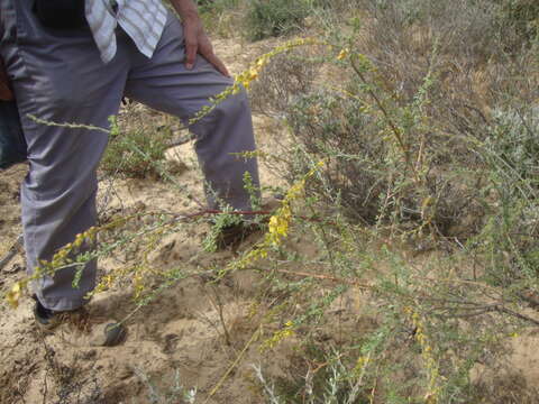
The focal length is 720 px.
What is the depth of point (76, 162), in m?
1.928
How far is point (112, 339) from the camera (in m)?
2.048
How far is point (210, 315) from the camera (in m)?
2.104
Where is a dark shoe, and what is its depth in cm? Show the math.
Position in the image: (79, 327)
Edges: (34, 315), (124, 338)
Apparent size = sqrt((124 - 34)^2 + (338 - 315)^2) = 93 px
Physical size ≈ 27.0 cm
Distance from the camera = focal length * physical size / apparent size = 720 * 27.0 / 93 = 209.0 cm
